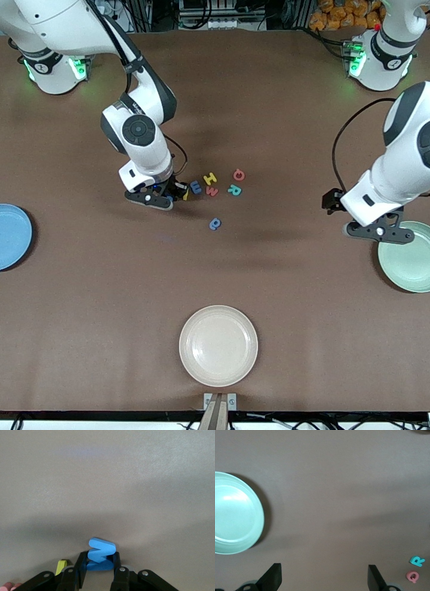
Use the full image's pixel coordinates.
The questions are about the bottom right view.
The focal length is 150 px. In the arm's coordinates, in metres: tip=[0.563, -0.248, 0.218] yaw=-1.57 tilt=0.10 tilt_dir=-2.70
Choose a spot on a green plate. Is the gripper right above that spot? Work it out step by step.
Green plate: pixel (234, 518)
Where the gripper would land: (326, 524)
Offset right in the image ≈ -0.231 m
Offset up in the image ≈ 0.024 m
Image right, in the arm's axes = (cos(yaw), sin(yaw)) = (cos(-1.57), sin(-1.57)) = (0.001, -1.000)
Image up, in the arm's axes = (-sin(yaw), cos(yaw)) = (1.000, 0.001)
Move = offset right × image right + offset up × image up = -0.231 × (0.001, -1.000) + 0.024 × (1.000, 0.001) = (0.024, 0.231) m
Goal = tip + move = (0.563, -0.248) + (0.024, 0.231) = (0.587, -0.017) m
Distance to move = √(0.024² + 0.231²) = 0.232 m
Lined up (within 0.02 m)? 0.232 ≥ 0.02, so no
